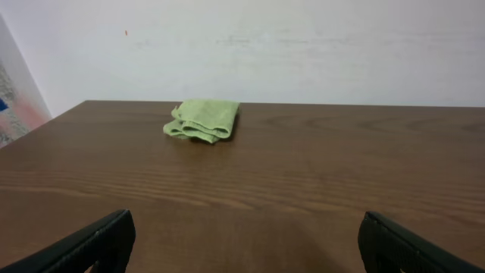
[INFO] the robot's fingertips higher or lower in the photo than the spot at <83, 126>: Lower.
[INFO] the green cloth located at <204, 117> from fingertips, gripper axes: Left: 7.7 centimeters, down: 10.5 centimeters, forward: 37.9 centimeters.
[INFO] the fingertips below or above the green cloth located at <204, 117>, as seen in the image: Below.
